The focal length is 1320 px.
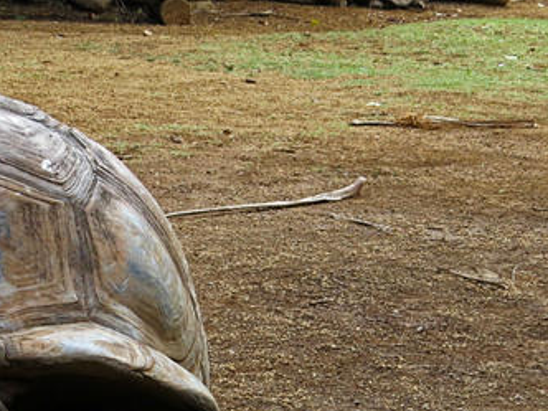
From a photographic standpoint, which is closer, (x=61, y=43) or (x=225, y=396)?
(x=225, y=396)

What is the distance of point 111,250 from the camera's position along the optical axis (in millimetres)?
2104

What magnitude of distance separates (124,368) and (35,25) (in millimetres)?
8776

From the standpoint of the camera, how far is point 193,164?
544 centimetres

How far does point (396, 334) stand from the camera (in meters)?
3.43

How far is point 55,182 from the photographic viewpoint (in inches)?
83.6

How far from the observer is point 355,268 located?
13.1 ft

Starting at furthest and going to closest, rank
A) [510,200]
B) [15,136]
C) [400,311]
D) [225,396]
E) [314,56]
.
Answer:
[314,56] > [510,200] > [400,311] > [225,396] > [15,136]

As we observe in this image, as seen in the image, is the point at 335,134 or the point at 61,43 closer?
the point at 335,134

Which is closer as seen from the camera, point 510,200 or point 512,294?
point 512,294

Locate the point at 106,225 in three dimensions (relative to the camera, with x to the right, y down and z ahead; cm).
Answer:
(-27, 3, 214)

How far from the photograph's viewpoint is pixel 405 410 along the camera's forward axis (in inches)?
115

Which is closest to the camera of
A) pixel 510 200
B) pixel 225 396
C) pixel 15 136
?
pixel 15 136

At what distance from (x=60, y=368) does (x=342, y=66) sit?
701 centimetres

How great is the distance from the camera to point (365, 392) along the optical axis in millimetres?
3013

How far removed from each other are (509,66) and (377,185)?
4.01 metres

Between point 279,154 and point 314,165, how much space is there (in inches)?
10.4

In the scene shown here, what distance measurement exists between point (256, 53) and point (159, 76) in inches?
55.4

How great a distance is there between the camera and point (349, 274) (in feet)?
12.9

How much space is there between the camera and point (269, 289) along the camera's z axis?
3760 mm

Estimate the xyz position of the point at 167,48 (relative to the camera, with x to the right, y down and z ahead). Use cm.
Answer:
(-75, -110, 933)

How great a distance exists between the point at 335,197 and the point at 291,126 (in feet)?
5.30

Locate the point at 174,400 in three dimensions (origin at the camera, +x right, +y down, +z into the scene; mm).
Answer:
(-152, 297, 1999)
